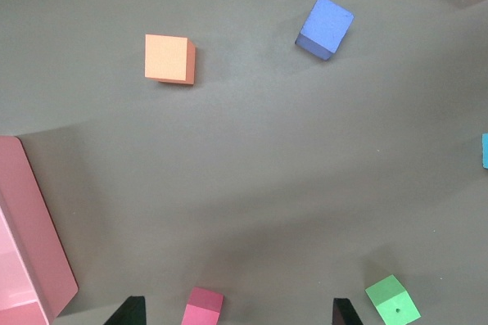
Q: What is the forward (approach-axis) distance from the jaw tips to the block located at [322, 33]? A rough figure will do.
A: 32 centimetres
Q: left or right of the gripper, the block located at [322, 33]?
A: Right
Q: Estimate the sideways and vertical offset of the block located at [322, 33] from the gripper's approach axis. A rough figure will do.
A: 10 centimetres to the right / 25 centimetres up
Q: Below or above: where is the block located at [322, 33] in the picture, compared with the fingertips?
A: Above
